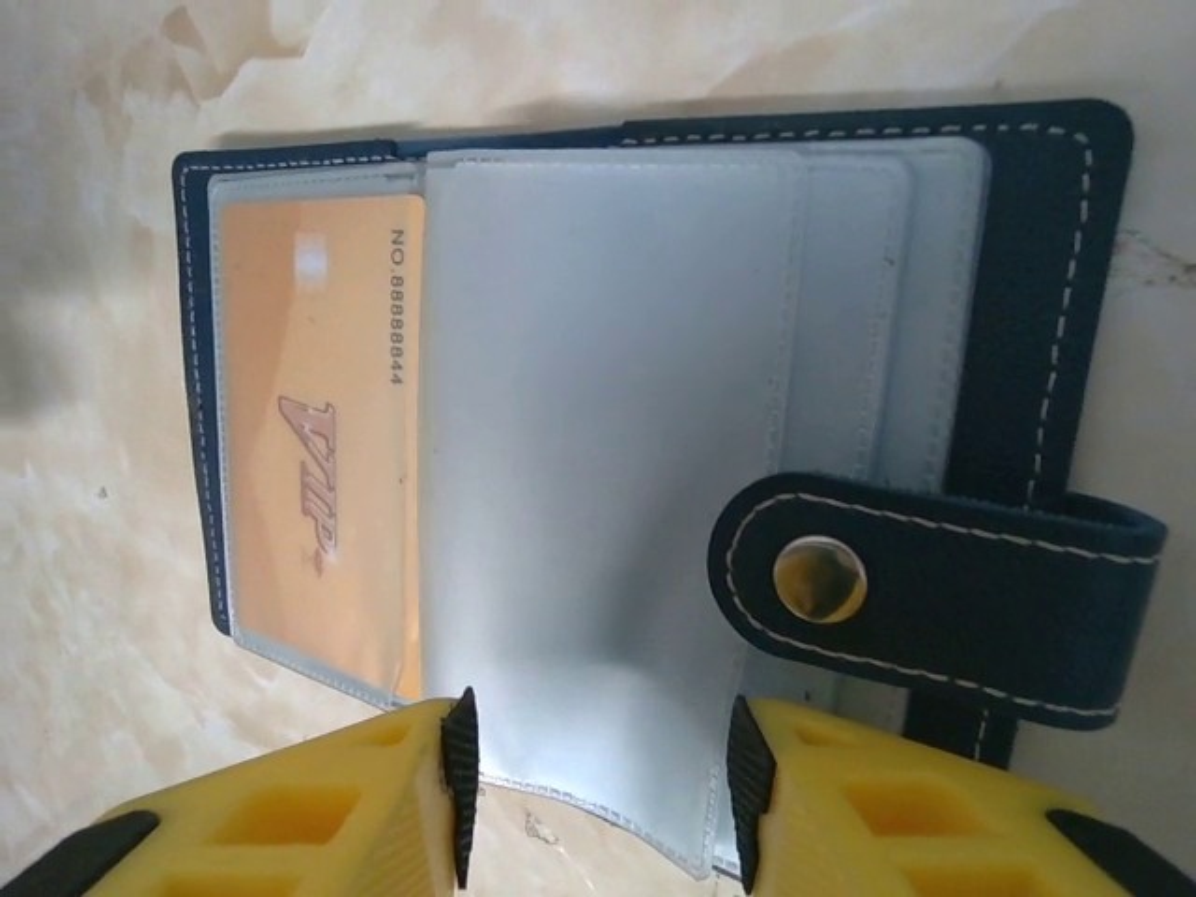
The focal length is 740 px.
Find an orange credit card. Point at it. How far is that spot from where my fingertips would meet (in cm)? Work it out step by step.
Where the fingertips would meet: at (603, 734), depth ≈ 9.3 cm
Orange credit card: at (318, 275), depth ≈ 12.8 cm
Forward = object depth - fingertip depth = 12.8 - 9.3 = 3.5 cm
Right of the fingertips ≈ -4.9 cm
Down from the fingertips ≈ -6.7 cm
Total distance = √(forward² + right² + down²) = √(3.5² + (-4.9)² + (-6.7)²) = 9.0 cm
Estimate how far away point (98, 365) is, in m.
0.192
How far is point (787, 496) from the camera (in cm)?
7.8
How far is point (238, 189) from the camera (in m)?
0.136
